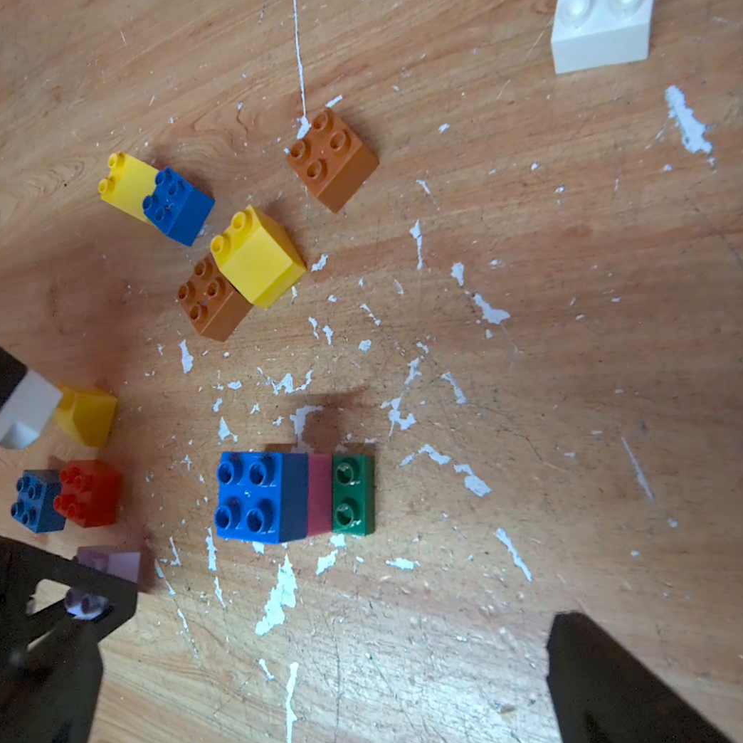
[request] So that the arms' paths don't cross, which object should the right-hand arm in the image handle, the blue brick located at (x=256, y=495) or the white brick located at (x=604, y=13)?
[reply] The white brick
[request] If a sheet were pulled sideways across the picture so it covered the white brick located at (x=604, y=13) before the blue brick located at (x=256, y=495), which side would it come from, left or right?
[reply] Right
[request] To crop the white brick located at (x=604, y=13) out of the photo while keeping the blue brick located at (x=256, y=495), which edge should you trim from: bottom or top?
[reply] Top
